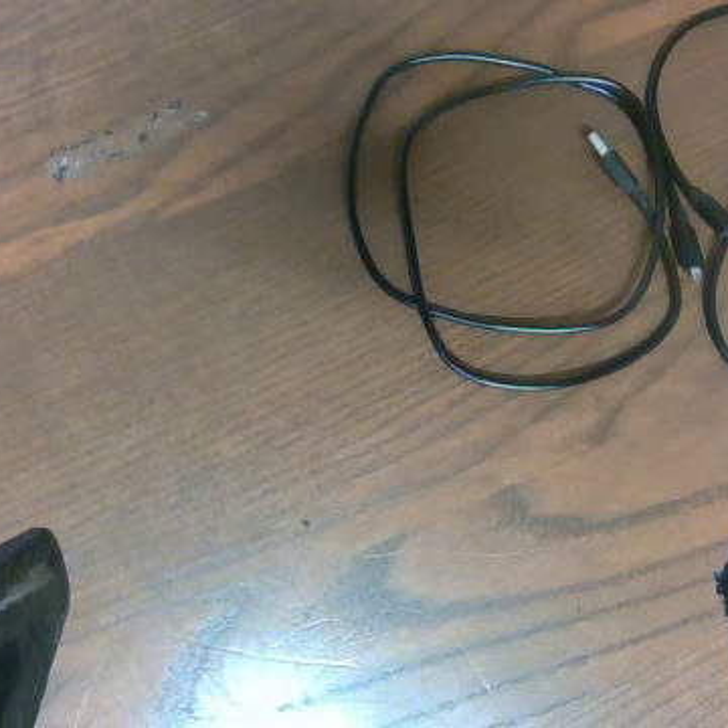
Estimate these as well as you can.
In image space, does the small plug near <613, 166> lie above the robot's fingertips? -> yes
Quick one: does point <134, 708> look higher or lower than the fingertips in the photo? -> lower
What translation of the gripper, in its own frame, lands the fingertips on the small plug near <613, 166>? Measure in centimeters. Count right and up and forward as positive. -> [11.1, 2.5, 25.9]
